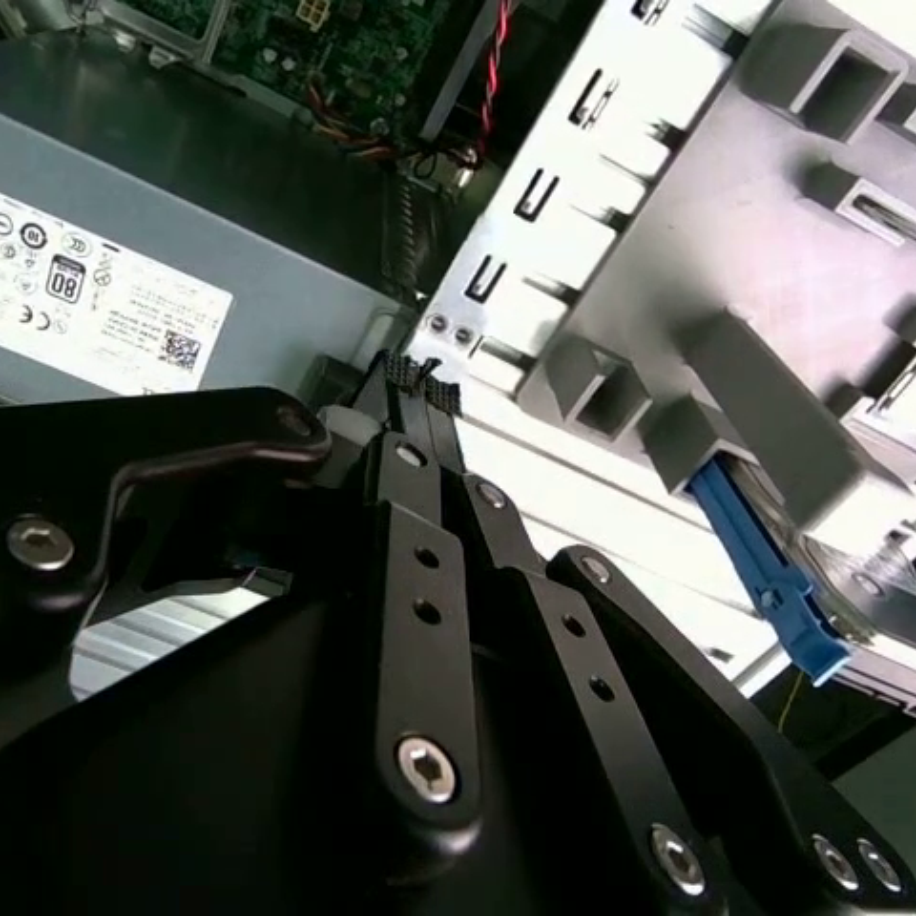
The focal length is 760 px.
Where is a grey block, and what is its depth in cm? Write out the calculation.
Pixel: (831, 77)
Opposite edges: (775, 42), (880, 109)
Size in pixels = sqrt((880 - 775)^2 + (109 - 42)^2) = 125 px
True size ≈ 4.9 cm
Depth = focal length * true size / size in pixels = 760 * 4.9 / 125 = 29.8 cm
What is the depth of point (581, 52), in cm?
15.3
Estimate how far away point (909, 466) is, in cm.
39.6
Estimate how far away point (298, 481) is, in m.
0.111
